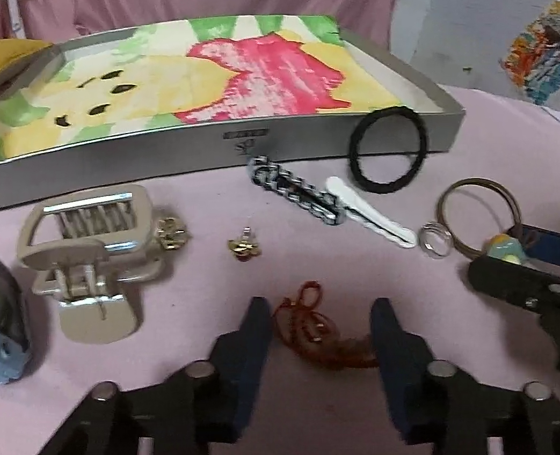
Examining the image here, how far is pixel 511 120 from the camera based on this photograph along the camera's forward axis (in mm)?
312

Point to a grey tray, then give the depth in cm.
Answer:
(110, 171), 15.8 cm

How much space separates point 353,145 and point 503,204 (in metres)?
0.13

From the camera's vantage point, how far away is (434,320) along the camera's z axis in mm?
133

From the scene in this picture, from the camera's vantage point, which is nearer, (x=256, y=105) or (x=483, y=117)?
(x=256, y=105)

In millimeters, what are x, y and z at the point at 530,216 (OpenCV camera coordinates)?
(184, -8, 193)

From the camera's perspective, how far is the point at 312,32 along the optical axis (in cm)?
34.5

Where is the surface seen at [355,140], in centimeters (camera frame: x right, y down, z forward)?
(4.0, -4.8, 17.2)

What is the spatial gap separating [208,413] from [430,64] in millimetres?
1576

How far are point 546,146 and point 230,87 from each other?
0.35 meters

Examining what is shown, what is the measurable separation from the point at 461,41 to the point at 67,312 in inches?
57.51

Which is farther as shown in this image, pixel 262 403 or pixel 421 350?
pixel 262 403

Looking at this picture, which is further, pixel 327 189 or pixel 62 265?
pixel 327 189

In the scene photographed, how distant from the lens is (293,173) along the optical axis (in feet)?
0.62

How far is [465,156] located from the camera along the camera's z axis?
9.18 inches

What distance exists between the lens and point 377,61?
300 mm

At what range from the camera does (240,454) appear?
9.1 cm

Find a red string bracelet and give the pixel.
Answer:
(312,330)

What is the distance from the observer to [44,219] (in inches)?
5.82
